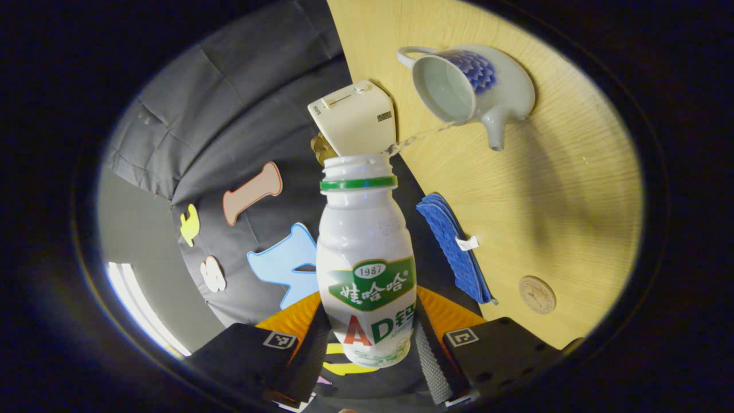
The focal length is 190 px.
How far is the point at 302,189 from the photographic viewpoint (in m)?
0.550

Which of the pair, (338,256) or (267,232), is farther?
(267,232)

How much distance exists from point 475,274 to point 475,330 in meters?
0.401

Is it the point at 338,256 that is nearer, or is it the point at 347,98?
the point at 338,256

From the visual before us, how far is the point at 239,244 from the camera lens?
1.916 feet

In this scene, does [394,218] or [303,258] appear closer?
[394,218]

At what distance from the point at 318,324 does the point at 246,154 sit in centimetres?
76.5

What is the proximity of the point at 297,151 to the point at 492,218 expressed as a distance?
0.590 meters

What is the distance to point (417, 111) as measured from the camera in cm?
29.2

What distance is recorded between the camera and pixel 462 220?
0.387 m

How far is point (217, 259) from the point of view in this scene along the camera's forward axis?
0.608 m

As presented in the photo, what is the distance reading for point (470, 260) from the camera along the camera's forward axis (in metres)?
0.378

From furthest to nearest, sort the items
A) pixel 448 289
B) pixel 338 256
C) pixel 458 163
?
pixel 448 289
pixel 458 163
pixel 338 256

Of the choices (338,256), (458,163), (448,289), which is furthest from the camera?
(448,289)

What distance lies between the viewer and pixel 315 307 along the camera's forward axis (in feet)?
0.330

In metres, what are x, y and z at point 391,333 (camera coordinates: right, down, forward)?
(0.014, 0.086, 0.088)

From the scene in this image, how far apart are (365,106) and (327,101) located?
3.18 inches

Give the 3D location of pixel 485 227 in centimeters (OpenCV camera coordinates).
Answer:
(22.5, 3.7, 29.9)

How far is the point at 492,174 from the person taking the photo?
21.3 cm

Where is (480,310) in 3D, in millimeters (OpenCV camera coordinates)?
(415, 420, 485)

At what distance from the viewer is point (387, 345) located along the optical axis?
0.292 feet

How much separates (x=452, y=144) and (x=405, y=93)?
142mm

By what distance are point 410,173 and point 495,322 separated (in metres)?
0.512
